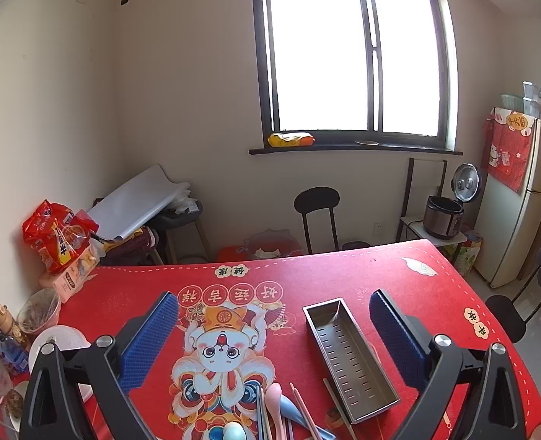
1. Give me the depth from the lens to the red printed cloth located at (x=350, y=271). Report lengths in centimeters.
Looks like 65 cm.
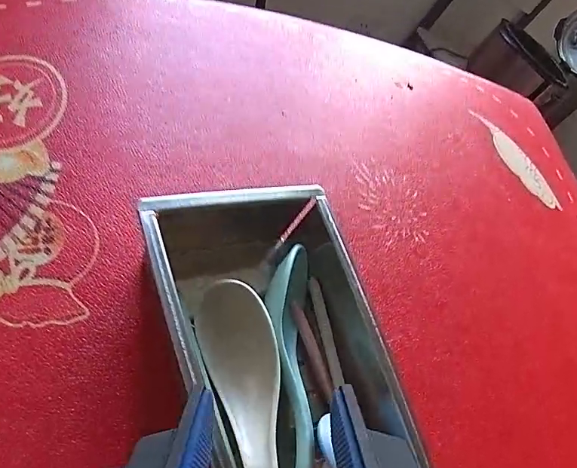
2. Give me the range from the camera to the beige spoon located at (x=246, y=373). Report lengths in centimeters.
It's about 20 cm away.
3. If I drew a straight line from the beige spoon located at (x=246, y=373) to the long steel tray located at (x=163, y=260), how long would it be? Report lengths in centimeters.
~6 cm
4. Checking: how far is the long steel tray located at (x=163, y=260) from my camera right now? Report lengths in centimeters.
The depth is 18 cm.
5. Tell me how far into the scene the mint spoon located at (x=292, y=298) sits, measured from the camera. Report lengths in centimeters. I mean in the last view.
Roughly 22 cm.
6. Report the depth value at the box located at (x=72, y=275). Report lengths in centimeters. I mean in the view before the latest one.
The depth is 59 cm.
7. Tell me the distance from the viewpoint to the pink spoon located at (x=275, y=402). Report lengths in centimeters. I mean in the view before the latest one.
Its depth is about 32 cm.
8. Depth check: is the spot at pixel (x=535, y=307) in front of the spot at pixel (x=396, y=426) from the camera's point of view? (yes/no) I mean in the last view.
No
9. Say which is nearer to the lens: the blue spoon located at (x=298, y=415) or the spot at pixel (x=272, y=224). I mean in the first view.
The blue spoon located at (x=298, y=415) is closer.
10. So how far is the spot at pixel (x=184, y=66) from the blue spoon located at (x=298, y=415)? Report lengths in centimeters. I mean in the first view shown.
The distance is about 148 cm.
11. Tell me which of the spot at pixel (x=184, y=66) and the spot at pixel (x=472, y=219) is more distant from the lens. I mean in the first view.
The spot at pixel (x=472, y=219) is farther.
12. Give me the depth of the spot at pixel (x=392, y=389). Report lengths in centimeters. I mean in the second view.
Depth: 20 cm.
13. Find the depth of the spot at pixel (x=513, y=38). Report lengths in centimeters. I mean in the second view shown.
I'd say 108 cm.
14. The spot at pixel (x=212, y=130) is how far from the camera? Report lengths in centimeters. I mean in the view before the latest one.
Estimated at 121 cm.
